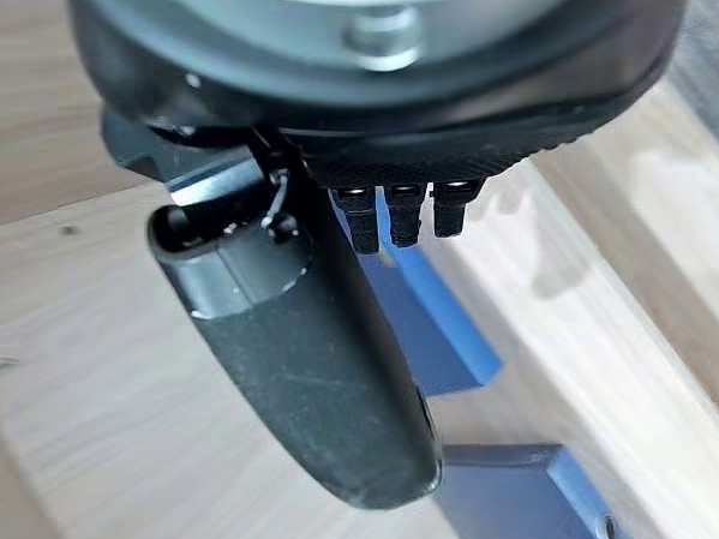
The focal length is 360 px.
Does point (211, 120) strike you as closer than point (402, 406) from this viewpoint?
Yes

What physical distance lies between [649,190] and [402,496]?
1.811ft

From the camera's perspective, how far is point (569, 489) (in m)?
0.293

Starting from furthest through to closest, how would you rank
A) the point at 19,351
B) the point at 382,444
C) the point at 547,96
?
the point at 19,351 > the point at 382,444 > the point at 547,96

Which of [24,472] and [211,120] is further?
[24,472]

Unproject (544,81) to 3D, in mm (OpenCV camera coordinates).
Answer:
(26, -26, 52)

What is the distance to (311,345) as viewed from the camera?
0.222 ft

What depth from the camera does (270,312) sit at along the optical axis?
63 mm

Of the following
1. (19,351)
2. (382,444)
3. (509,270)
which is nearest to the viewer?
(382,444)

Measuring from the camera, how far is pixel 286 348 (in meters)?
0.066

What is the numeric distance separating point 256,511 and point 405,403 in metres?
0.393

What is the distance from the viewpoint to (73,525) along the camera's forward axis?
323mm

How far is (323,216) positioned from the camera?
7.0cm

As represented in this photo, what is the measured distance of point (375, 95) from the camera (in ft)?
0.165

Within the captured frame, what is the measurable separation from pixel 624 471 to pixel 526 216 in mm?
216

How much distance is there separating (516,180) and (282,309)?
0.222 metres

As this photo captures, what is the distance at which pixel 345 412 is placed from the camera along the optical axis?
74 mm

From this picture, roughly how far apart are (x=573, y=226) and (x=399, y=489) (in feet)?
0.690

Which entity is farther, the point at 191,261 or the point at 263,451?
the point at 263,451

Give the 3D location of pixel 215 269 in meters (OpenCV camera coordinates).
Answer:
(-0.023, 0.000, 0.059)

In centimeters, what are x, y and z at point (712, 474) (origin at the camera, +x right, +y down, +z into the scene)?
(23.3, 13.6, 23.0)

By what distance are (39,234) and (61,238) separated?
1.9cm

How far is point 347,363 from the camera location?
72 millimetres
